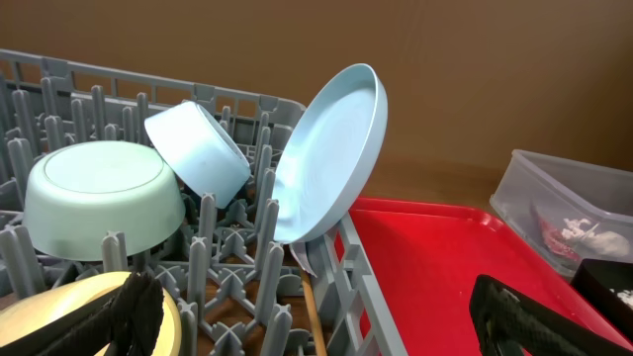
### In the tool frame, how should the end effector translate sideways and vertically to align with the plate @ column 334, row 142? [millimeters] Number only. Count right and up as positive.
(18, -40)

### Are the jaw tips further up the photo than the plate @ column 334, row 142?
no

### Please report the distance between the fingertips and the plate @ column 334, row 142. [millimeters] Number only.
247

